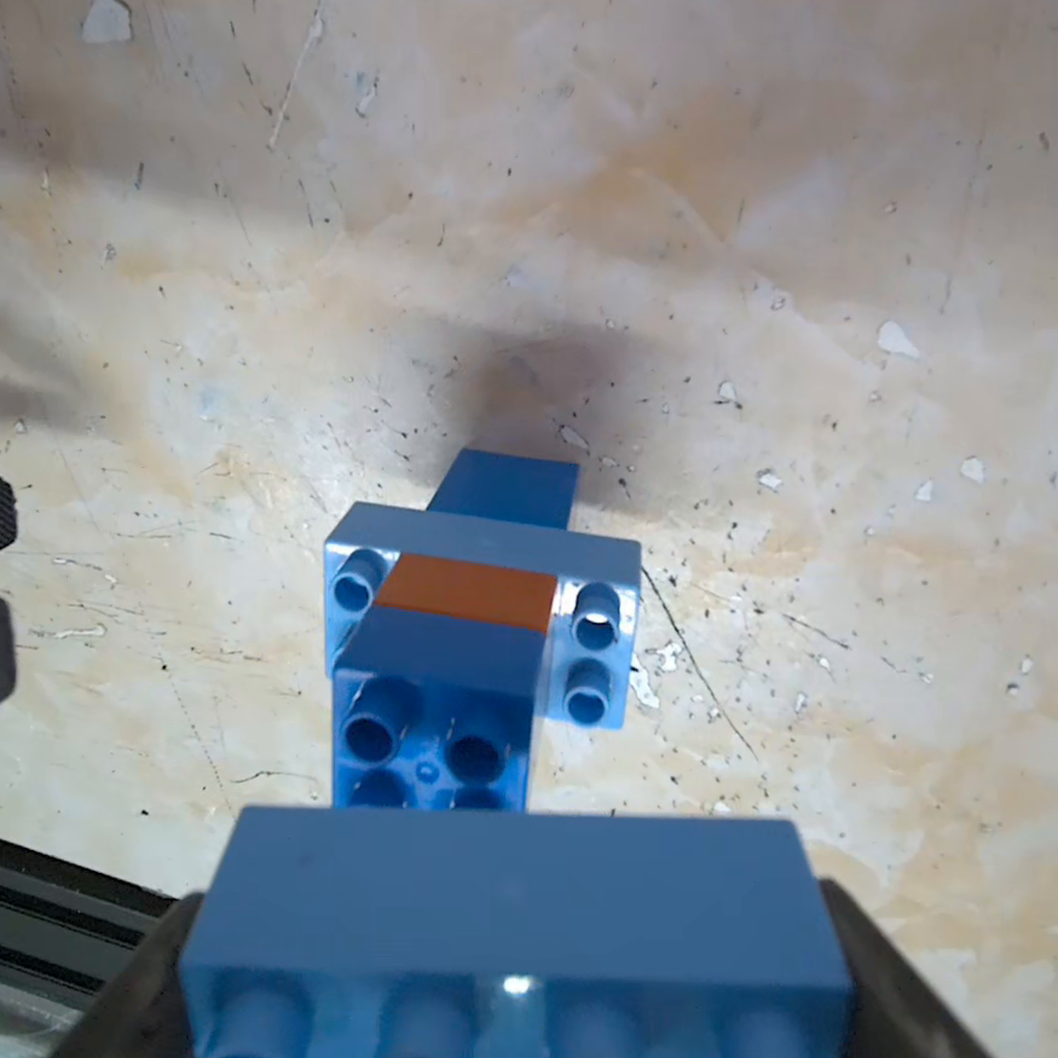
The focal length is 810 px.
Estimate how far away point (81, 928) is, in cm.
30.2
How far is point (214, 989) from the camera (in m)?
0.076
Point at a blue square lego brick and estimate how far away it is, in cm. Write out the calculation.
Pixel: (435, 676)
Opposite edges: (332, 704), (535, 714)
Size in the image = √((535 - 332)² + (714 - 704)²) = 203 px
Real size ≈ 3.2 cm
Distance from the camera = focal length · real size / size in the image = 810 · 3.2 / 203 = 12.8 cm
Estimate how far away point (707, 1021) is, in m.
0.075
